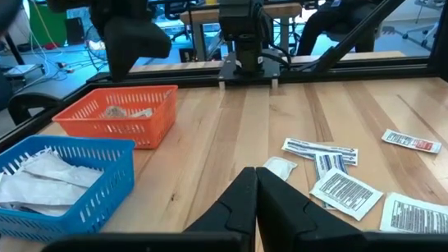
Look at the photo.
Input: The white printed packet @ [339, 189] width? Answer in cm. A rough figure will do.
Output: Approximately 6 cm
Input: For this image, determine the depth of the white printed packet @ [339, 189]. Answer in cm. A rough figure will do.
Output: Approximately 28 cm
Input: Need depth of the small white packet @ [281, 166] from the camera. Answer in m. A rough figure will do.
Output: Approximately 0.32 m
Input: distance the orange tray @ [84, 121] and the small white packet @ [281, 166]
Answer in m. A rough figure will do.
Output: Approximately 0.27 m
